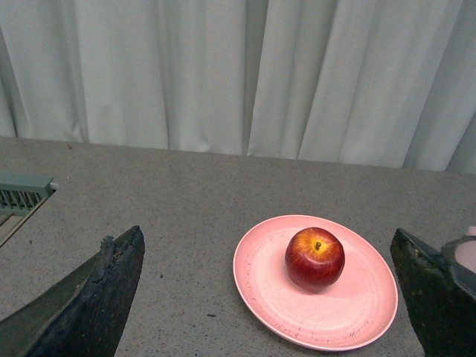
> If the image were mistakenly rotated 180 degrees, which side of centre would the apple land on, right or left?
left
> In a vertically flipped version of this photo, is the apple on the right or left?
right
